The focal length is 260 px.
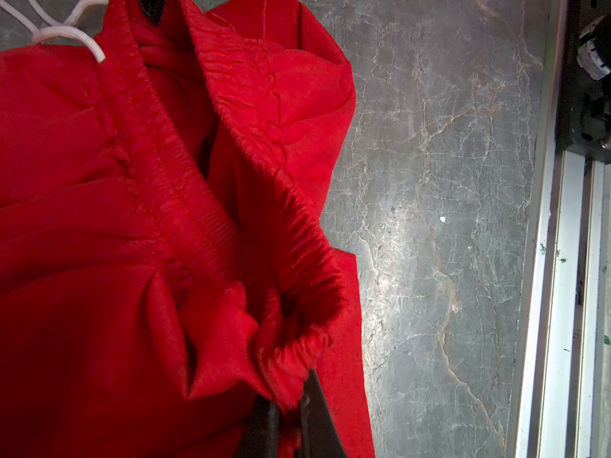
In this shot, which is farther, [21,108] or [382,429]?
[382,429]

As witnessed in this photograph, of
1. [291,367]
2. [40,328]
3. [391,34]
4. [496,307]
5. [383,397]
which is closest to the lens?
[291,367]

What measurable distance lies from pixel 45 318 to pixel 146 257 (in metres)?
0.053

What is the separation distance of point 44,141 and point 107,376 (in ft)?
0.423

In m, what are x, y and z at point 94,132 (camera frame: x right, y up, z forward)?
(-0.130, 0.055, 0.148)

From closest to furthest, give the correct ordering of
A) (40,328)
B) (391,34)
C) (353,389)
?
(40,328) → (353,389) → (391,34)

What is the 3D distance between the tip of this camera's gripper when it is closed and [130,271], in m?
0.099

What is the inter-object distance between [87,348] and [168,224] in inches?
2.67

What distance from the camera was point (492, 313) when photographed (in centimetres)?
22.2

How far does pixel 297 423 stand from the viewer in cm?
7.3

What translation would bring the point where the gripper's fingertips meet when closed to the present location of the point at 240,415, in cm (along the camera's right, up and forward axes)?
(-2.2, -2.7, 1.8)

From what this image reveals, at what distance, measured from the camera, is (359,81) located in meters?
0.238

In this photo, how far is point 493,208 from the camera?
0.779 ft

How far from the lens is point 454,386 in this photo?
20.7 centimetres

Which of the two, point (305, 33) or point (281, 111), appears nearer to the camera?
point (281, 111)

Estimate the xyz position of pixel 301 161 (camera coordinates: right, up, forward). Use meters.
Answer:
(-0.003, 0.040, 0.164)

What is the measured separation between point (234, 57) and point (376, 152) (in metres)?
0.133

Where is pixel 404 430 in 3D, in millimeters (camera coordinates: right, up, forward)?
(72, -138, 195)

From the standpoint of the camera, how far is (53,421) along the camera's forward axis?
113 mm

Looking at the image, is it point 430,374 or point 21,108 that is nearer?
point 21,108

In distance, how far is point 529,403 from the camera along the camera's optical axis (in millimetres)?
214

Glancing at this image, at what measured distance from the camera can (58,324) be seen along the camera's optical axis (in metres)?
0.121

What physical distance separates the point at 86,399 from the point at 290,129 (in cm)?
17.1

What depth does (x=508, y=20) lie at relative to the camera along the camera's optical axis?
277mm

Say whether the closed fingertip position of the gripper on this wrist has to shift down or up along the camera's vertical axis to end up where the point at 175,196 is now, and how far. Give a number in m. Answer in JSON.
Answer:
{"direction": "up", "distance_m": 0.068}

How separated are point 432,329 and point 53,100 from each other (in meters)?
0.301

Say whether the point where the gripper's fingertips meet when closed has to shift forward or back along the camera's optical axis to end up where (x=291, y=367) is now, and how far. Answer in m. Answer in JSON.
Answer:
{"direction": "back", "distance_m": 0.020}
